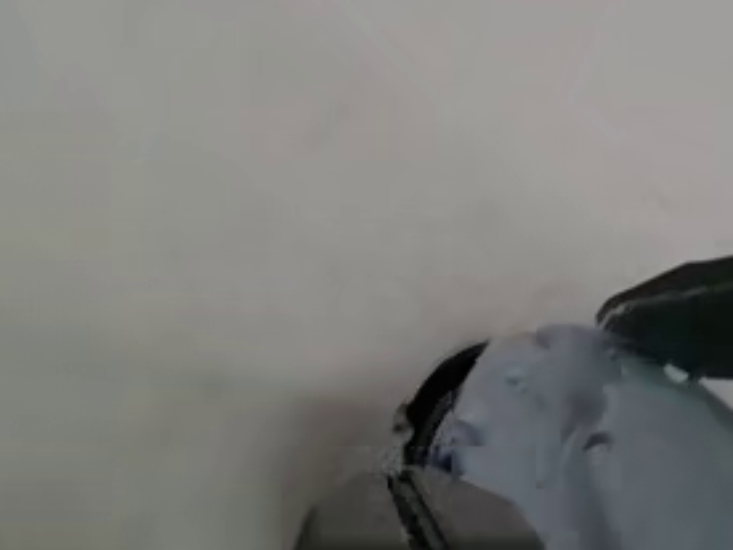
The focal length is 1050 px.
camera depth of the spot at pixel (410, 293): 24.0cm
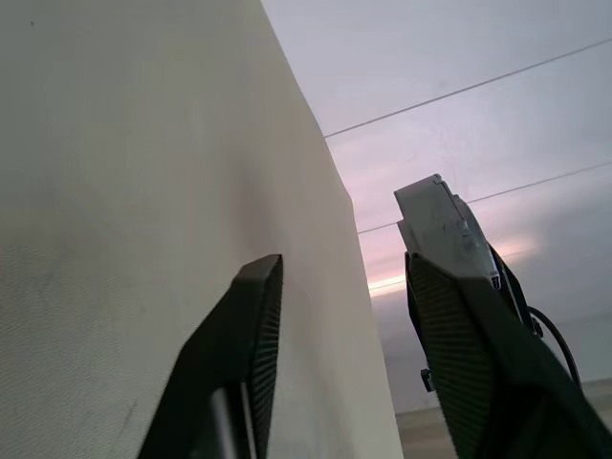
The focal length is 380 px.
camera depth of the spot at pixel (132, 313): 14.9cm
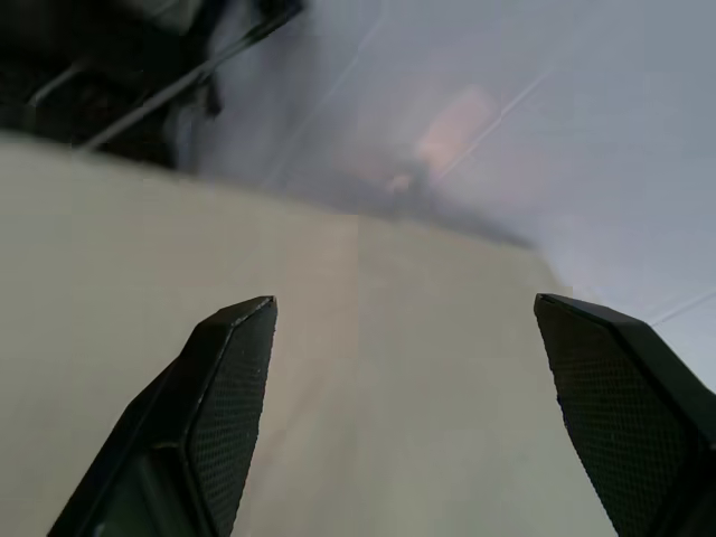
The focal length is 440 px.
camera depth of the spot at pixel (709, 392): 6.3cm
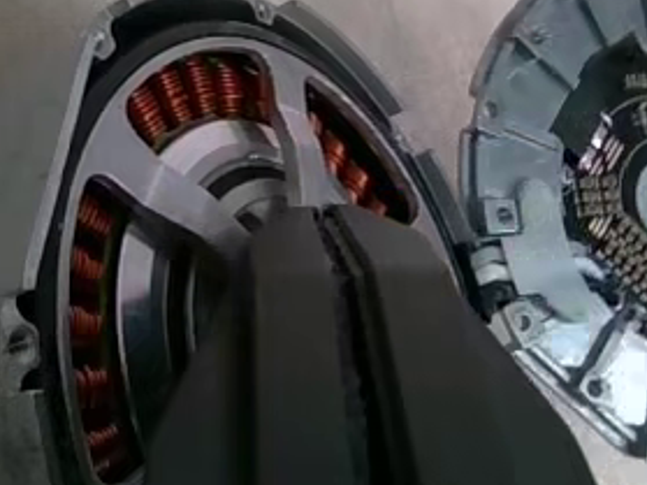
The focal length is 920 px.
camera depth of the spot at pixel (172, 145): 11.6cm
